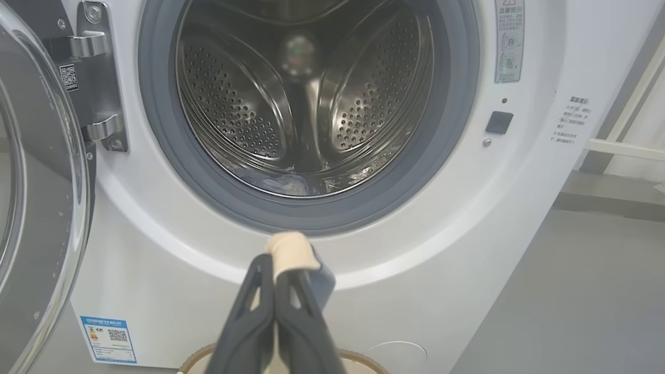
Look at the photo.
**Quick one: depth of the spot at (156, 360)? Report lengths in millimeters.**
485 millimeters

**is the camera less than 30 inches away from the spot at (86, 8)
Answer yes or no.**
Yes

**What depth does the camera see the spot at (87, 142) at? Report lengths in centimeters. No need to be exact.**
29 centimeters

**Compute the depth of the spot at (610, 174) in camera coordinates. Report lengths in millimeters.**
1553 millimeters

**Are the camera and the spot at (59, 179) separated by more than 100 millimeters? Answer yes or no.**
Yes

